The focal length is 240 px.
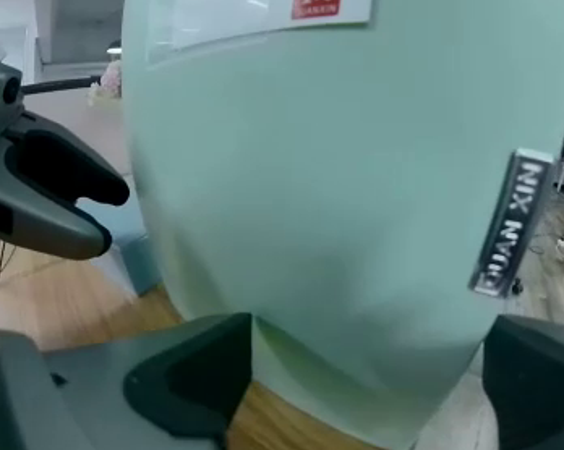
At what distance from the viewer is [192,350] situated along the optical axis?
0.06 metres

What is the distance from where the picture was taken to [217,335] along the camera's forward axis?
76 mm

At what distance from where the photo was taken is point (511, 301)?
99.9 centimetres

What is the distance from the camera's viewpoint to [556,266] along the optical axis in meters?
1.12
